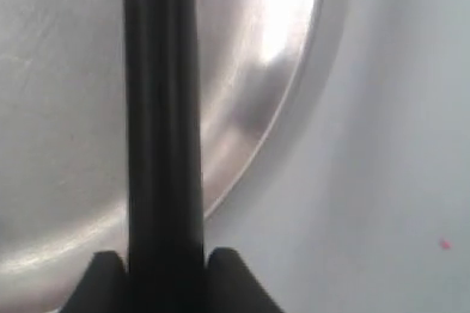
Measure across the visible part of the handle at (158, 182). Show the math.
Actual size: about 1.4 cm
Endpoints: (130, 183), (200, 181)
Apparent size = sqrt((200 - 130)^2 + (183 - 181)^2) = 70 px
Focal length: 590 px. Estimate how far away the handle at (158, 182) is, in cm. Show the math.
Depth = focal length * actual size / apparent size = 590 * 1.4 / 70 = 11.8 cm
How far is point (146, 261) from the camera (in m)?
0.110
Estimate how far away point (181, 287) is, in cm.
10.5
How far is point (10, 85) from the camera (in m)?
0.221
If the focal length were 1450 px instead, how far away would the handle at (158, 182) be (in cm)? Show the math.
Depth = focal length * actual size / apparent size = 1450 * 1.4 / 70 = 29.0 cm
